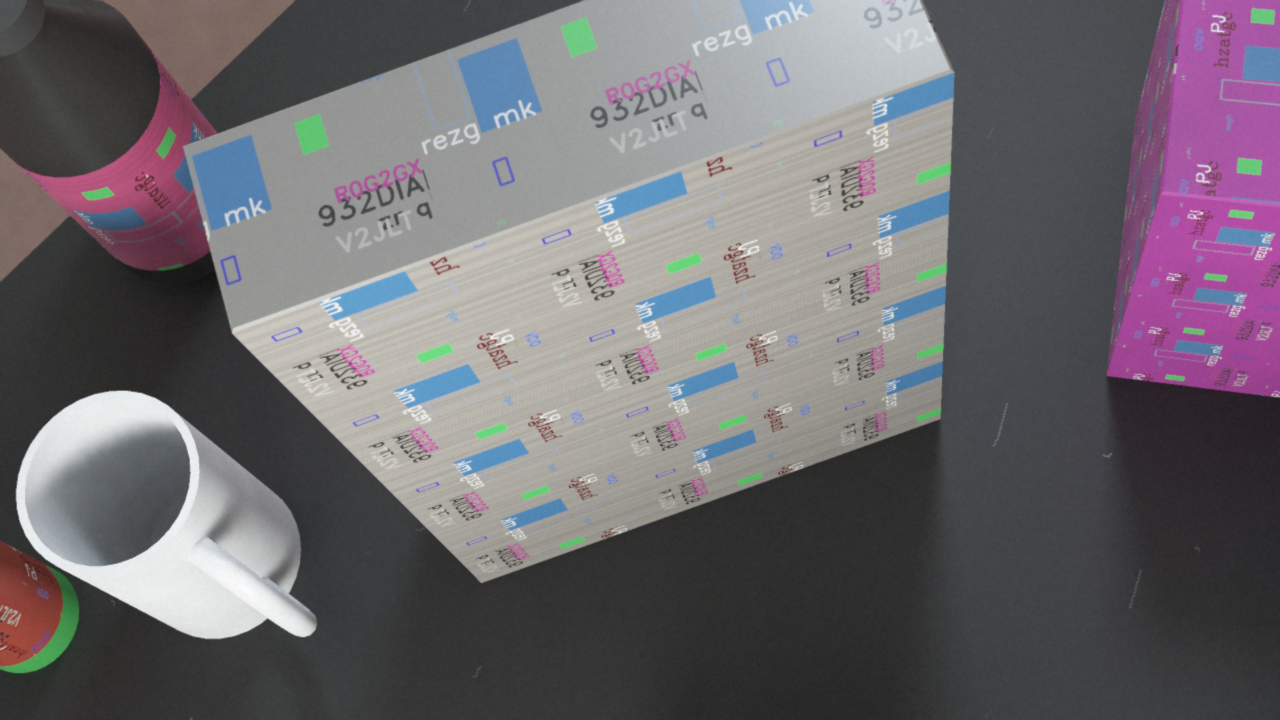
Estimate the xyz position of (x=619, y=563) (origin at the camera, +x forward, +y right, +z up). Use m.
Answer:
(0.713, -0.008, -0.078)

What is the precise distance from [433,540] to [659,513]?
0.298 feet

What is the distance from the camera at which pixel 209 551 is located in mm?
635

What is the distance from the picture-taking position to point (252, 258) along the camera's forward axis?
46.1 cm

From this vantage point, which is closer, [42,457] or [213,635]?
[42,457]

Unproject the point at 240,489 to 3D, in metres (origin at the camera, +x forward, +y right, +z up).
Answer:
(0.670, -0.144, -0.047)

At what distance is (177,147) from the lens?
2.320 ft

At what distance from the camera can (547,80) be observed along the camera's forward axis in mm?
466

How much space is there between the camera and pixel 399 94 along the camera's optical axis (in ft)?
1.54

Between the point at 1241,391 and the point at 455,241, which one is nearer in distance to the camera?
the point at 455,241

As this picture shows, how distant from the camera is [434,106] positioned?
0.47 meters

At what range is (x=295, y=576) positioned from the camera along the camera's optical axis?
728mm

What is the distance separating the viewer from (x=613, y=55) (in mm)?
466

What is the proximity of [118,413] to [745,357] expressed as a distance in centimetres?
22.9

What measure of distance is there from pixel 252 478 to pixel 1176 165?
354 mm

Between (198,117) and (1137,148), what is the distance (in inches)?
14.27

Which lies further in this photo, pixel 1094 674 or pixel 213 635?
pixel 213 635
